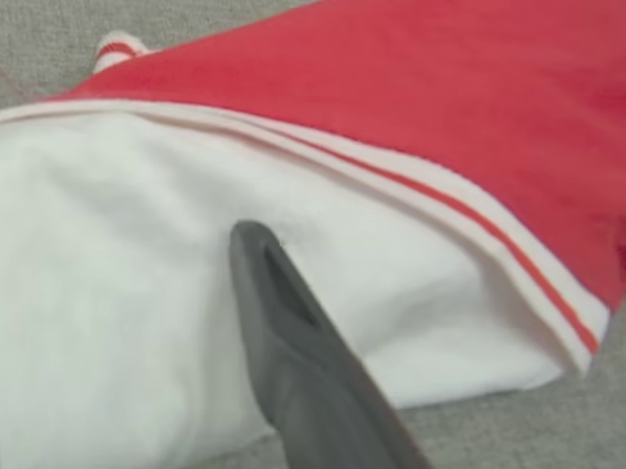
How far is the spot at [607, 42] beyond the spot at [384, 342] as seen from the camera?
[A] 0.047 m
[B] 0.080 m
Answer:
[B] 0.080 m
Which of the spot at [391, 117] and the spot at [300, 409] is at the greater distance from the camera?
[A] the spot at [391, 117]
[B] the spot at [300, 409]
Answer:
[A] the spot at [391, 117]
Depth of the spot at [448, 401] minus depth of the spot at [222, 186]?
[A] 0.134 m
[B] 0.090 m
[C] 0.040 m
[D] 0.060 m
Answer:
[C] 0.040 m
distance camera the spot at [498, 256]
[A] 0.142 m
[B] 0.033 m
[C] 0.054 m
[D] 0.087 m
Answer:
[A] 0.142 m
